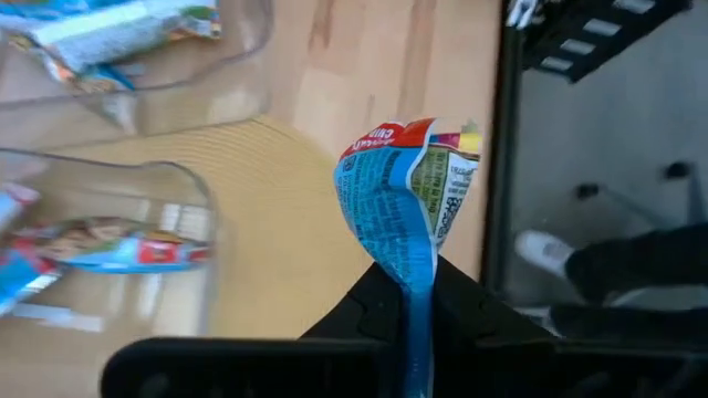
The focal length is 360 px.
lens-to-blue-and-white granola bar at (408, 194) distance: 86 millimeters
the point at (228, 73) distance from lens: 321 millimeters
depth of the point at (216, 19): 307 millimeters
